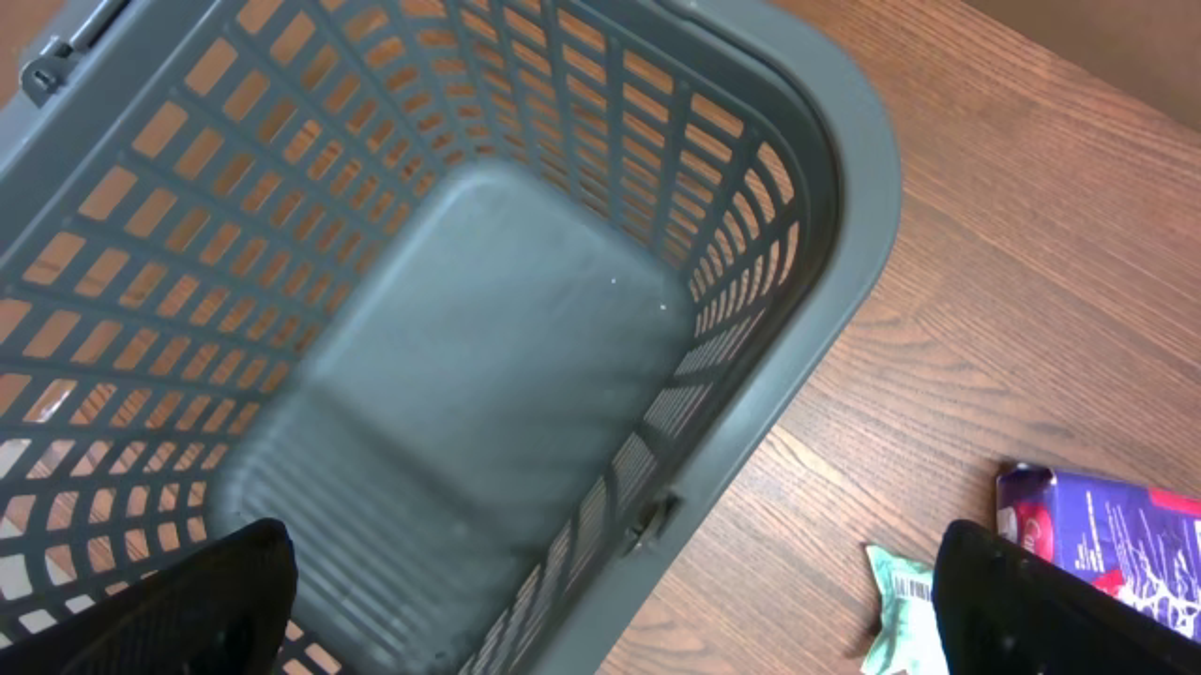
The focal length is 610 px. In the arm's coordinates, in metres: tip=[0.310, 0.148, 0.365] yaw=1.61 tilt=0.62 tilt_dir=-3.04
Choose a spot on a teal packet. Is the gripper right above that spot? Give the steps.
Teal packet: at (897, 647)
Spot straight below the gripper: (623, 463)
Offset right in the picture: about 0.190 m
Offset up in the picture: about -0.123 m
Picture right, in the arm's axes = (cos(yaw), sin(yaw)) = (cos(1.61), sin(1.61)) = (-0.039, 0.999)
Picture up, in the arm's axes = (-sin(yaw), cos(yaw)) = (-0.999, -0.039)
Move = offset right * picture right + offset up * picture up = 0.190 * (-0.039, 0.999) + (-0.123) * (-0.999, -0.039) = (0.115, 0.195) m
Goal = tip + move = (0.310, 0.148) + (0.115, 0.195) = (0.425, 0.343) m
Length of the move = sqrt(0.115^2 + 0.195^2) = 0.226 m
Lined up (within 0.02 m)? 0.226 >= 0.02, so no
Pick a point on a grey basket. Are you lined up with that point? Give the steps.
Grey basket: at (447, 246)
Spot straight below the gripper: (623, 463)
Offset right in the picture: about -0.138 m
Offset up in the picture: about 0.166 m
Picture right, in the arm's axes = (cos(yaw), sin(yaw)) = (cos(1.61), sin(1.61)) = (-0.039, 0.999)
Picture up, in the arm's axes = (-sin(yaw), cos(yaw)) = (-0.999, -0.039)
Move = offset right * picture right + offset up * picture up = -0.138 * (-0.039, 0.999) + 0.166 * (-0.999, -0.039) = (-0.160, -0.144) m
Goal = tip + move = (0.310, 0.148) + (-0.160, -0.144) = (0.150, 0.004) m
Length of the move = sqrt((-0.160)^2 + (-0.144)^2) = 0.215 m
Lined up (within 0.02 m)? 0.215 >= 0.02, so no
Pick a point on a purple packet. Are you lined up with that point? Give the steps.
Purple packet: at (1111, 527)
Spot straight below the gripper: (623, 463)
Offset right in the picture: about 0.308 m
Offset up in the picture: about -0.034 m
Picture right, in the arm's axes = (cos(yaw), sin(yaw)) = (cos(1.61), sin(1.61)) = (-0.039, 0.999)
Picture up, in the arm's axes = (-sin(yaw), cos(yaw)) = (-0.999, -0.039)
Move = offset right * picture right + offset up * picture up = 0.308 * (-0.039, 0.999) + (-0.034) * (-0.999, -0.039) = (0.022, 0.309) m
Goal = tip + move = (0.310, 0.148) + (0.022, 0.309) = (0.332, 0.457) m
Length of the move = sqrt(0.022^2 + 0.309^2) = 0.310 m
Lined up (within 0.02 m)? 0.310 >= 0.02, so no
